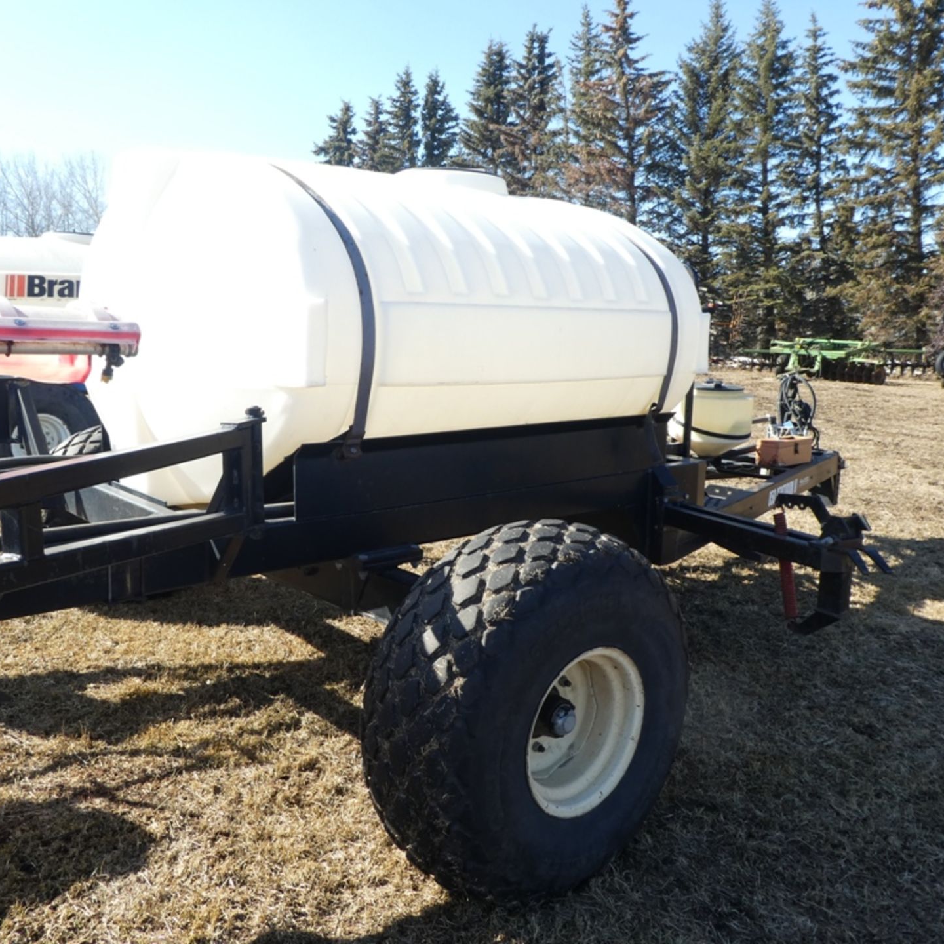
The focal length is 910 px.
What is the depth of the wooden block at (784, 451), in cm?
466.4
